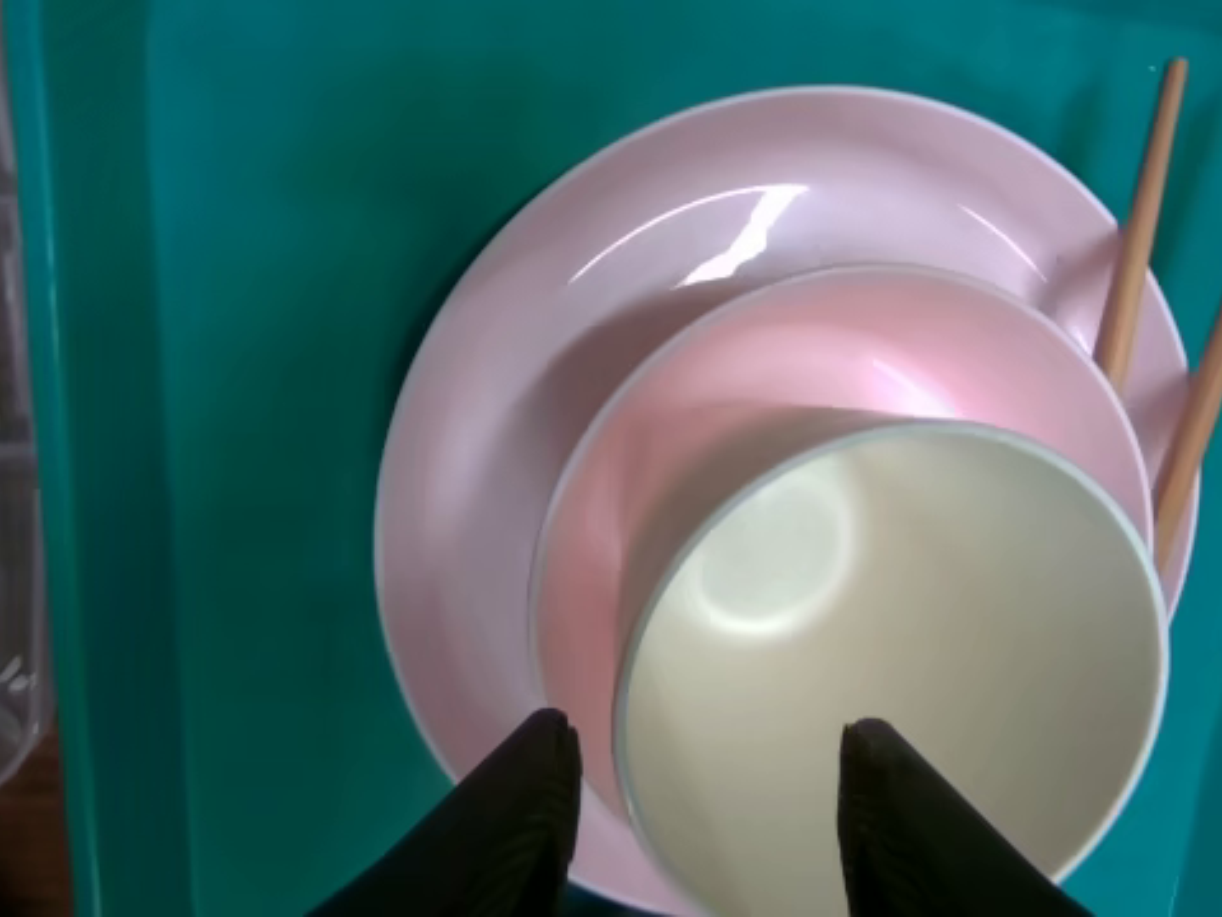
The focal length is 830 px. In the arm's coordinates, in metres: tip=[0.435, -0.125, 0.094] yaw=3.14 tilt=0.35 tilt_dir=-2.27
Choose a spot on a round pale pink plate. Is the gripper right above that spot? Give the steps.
Round pale pink plate: at (780, 182)
Where the gripper would land: (608, 529)
Offset right in the image: about 0.034 m
Offset up in the image: about 0.076 m
Image right, in the arm's axes = (cos(yaw), sin(yaw)) = (cos(3.14), sin(3.14)) = (-1.000, 0.002)
Image up, in the arm's axes = (-sin(yaw), cos(yaw)) = (-0.002, -1.000)
Move = offset right * image right + offset up * image up = 0.034 * (-1.000, 0.002) + 0.076 * (-0.002, -1.000) = (-0.034, -0.076) m
Target = tip + move = (0.435, -0.125) + (-0.034, -0.076) = (0.401, -0.201) m
Length of the move = sqrt((-0.034)^2 + (-0.076)^2) = 0.083 m
Lined up (within 0.02 m)? 0.083 >= 0.02, so no
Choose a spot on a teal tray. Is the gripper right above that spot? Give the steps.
Teal tray: at (288, 149)
Where the gripper would land: (608, 529)
Offset right in the image: about -0.061 m
Offset up in the image: about 0.080 m
Image right, in the arm's axes = (cos(yaw), sin(yaw)) = (cos(3.14), sin(3.14)) = (-1.000, 0.002)
Image up, in the arm's axes = (-sin(yaw), cos(yaw)) = (-0.002, -1.000)
Move = offset right * image right + offset up * image up = -0.061 * (-1.000, 0.002) + 0.080 * (-0.002, -1.000) = (0.061, -0.080) m
Target = tip + move = (0.435, -0.125) + (0.061, -0.080) = (0.496, -0.205) m
Length of the move = sqrt(0.061^2 + (-0.080)^2) = 0.101 m
Lined up (within 0.02 m)? 0.101 >= 0.02, so no
